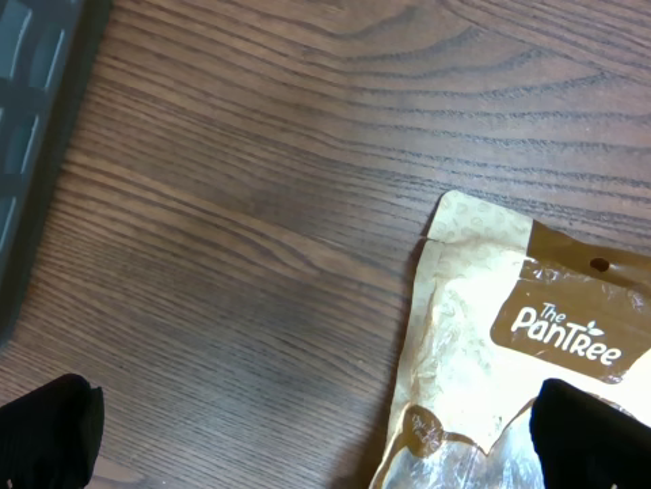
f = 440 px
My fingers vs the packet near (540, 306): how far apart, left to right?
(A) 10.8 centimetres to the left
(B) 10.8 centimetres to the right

(B)

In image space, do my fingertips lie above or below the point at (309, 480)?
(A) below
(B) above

(B)

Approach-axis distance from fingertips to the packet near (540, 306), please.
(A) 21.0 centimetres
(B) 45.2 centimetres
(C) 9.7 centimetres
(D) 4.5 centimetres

(C)

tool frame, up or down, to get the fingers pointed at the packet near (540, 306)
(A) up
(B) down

(B)

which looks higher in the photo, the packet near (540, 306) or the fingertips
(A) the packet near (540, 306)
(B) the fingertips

(A)

